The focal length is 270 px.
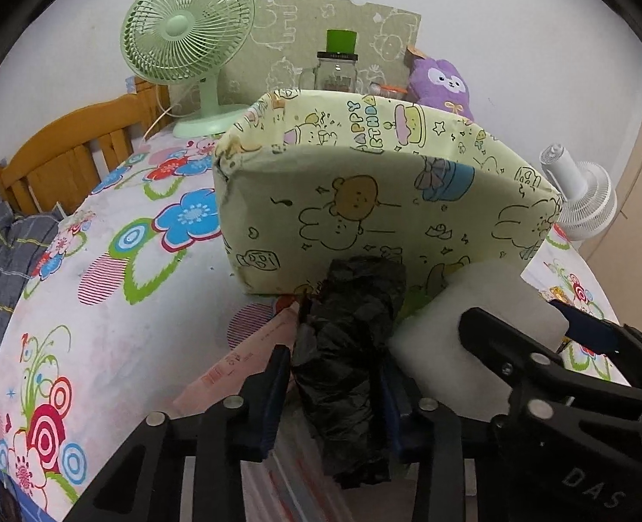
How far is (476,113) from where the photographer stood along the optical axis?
0.529 meters

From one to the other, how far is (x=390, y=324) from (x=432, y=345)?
0.021 meters

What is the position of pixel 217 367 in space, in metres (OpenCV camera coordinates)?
(-0.054, 0.054, 0.122)

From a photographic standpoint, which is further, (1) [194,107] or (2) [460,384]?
(1) [194,107]

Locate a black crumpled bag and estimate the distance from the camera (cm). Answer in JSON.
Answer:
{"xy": [350, 327], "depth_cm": 9.7}

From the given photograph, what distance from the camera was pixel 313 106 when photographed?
0.208 meters

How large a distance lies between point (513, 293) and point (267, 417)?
126mm

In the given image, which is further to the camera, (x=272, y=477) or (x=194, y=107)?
(x=194, y=107)

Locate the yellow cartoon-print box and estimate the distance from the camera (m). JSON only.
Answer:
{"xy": [368, 207], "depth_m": 0.113}

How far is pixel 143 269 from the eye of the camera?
0.178m

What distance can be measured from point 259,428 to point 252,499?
2.63 inches

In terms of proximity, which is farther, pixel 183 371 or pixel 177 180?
pixel 177 180

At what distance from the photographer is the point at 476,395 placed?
8.3cm

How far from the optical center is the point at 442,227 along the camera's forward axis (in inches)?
4.83

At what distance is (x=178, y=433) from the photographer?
0.059 m

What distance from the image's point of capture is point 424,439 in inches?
2.31

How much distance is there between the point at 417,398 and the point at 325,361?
0.034 m

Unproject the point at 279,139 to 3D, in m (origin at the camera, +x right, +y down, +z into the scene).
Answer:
(-0.037, -0.109, 0.218)

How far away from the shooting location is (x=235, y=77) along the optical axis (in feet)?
1.543
